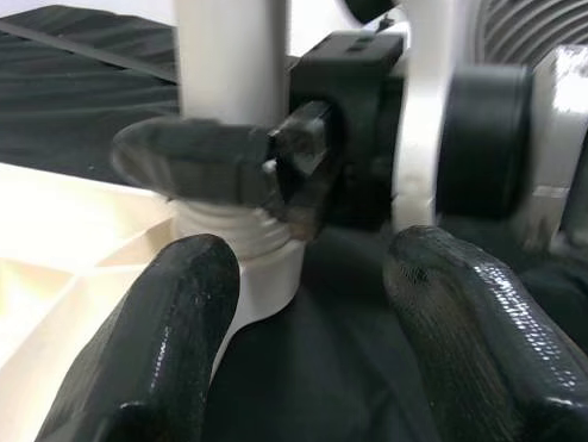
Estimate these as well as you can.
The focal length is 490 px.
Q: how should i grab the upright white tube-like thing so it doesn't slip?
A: grip its sides evenly
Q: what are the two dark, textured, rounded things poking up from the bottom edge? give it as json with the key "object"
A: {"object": "gripper fingers"}
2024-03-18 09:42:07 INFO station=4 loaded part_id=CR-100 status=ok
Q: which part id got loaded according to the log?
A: the part id loaded was CR-100.
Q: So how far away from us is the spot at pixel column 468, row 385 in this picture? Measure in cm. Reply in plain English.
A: The depth is 6.6 centimetres.
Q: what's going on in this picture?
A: a close-up of two dark gripper fingers in front of a white upright tube-like part and some black and white machinery, with a cream divided surface on the left and black fabric around.
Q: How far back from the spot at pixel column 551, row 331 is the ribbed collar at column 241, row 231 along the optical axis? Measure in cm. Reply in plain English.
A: It's 9.5 centimetres deeper.
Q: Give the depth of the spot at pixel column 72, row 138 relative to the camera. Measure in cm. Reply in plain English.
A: 27.5 centimetres from the camera.
